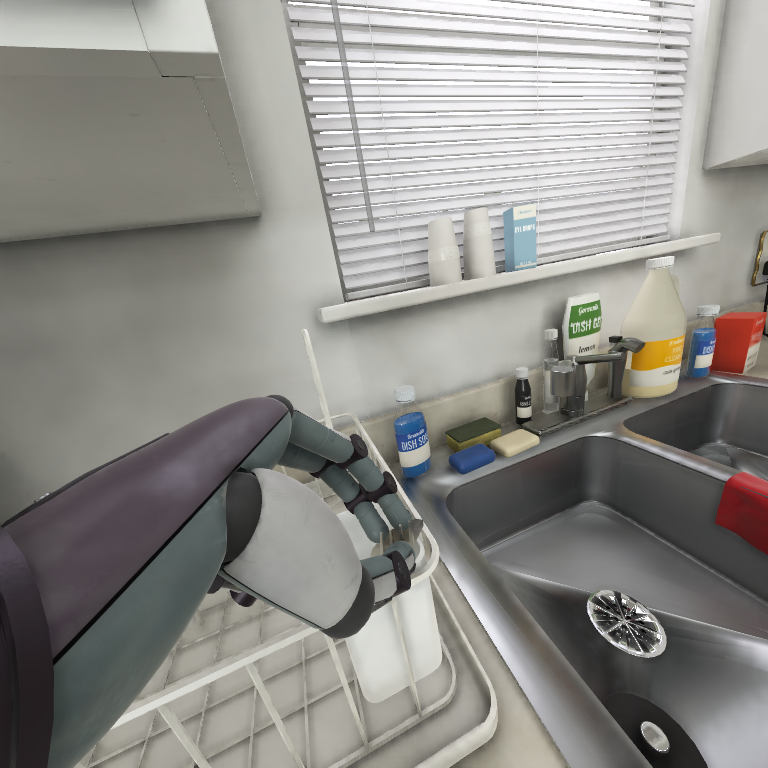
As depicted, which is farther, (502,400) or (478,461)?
(502,400)

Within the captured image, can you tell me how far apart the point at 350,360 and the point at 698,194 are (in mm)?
947

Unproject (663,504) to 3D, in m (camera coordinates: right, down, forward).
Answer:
(0.467, 0.201, 0.476)

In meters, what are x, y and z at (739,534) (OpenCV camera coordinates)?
(0.489, 0.207, 0.391)

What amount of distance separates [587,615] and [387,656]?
1.238 feet

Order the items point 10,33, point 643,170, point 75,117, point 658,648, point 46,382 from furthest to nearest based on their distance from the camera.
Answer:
point 643,170 → point 46,382 → point 658,648 → point 75,117 → point 10,33

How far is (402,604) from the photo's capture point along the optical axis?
197 mm

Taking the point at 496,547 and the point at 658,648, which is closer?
the point at 658,648

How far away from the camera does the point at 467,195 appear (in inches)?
21.13

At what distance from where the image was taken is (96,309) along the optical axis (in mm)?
393

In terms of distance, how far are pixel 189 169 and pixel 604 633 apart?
0.73 m

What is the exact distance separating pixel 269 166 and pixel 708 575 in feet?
2.93

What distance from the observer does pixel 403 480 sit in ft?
1.68

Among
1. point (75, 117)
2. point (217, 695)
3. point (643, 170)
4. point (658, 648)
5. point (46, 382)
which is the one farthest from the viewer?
point (643, 170)

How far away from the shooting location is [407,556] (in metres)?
0.15

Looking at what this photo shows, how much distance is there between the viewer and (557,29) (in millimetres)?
521

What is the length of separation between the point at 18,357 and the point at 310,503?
556 mm

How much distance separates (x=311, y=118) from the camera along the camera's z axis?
17.33 inches

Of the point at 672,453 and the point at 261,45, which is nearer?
the point at 261,45

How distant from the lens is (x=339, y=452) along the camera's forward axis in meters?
0.15

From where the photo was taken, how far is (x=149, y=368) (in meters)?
0.43

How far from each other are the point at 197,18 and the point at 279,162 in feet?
1.00

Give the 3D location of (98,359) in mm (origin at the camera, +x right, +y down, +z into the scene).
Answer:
(-408, -35, 407)
